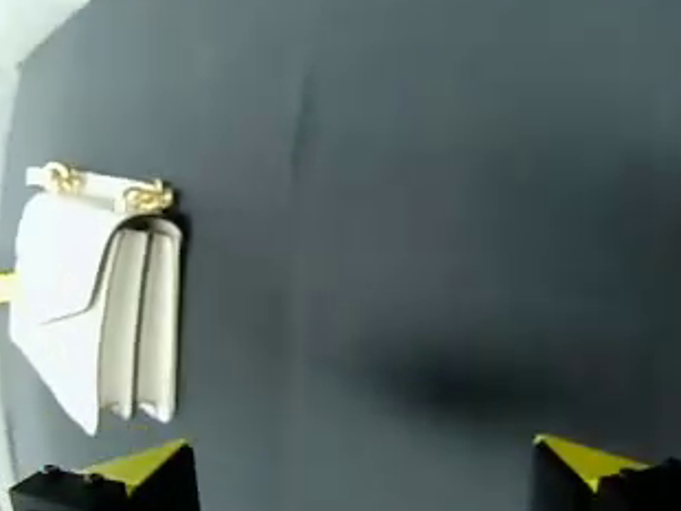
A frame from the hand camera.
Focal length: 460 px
Q: Work out how far the bag at pixel [102, 288] is from the camera's viewpoint.
A: roughly 0.230 m
Q: For this image, determine the depth of the spot at [104, 163].
A: roughly 0.344 m
Q: Report the depth value at the spot at [592, 323].
A: roughly 0.140 m
Q: Depth reading at the spot at [51, 266]?
A: roughly 0.270 m
